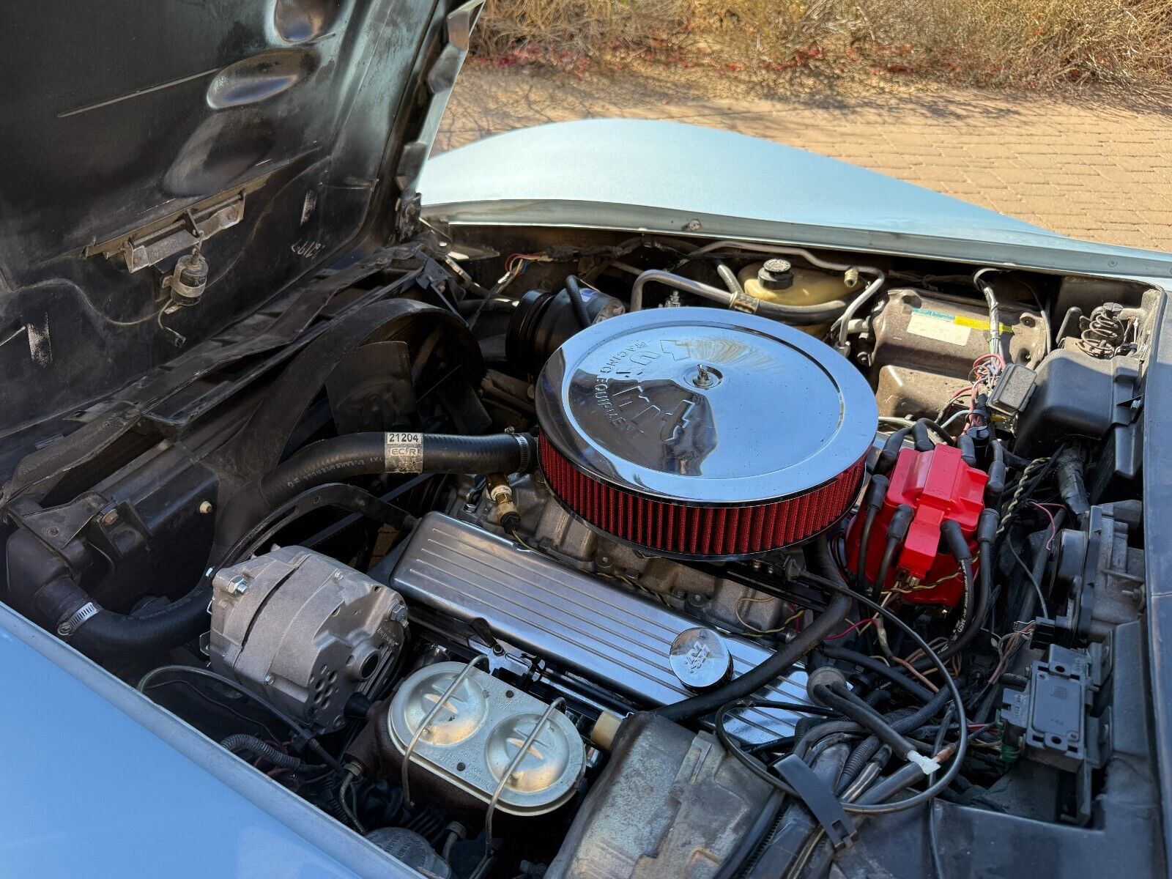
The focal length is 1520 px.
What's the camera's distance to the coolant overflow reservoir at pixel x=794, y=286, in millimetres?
1936
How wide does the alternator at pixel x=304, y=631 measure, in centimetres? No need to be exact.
17
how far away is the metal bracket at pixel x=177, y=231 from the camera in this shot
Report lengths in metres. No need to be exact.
1.52
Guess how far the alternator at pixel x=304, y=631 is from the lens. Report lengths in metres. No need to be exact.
1.36
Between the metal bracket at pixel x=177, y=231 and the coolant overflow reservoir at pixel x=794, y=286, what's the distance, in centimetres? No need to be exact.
79
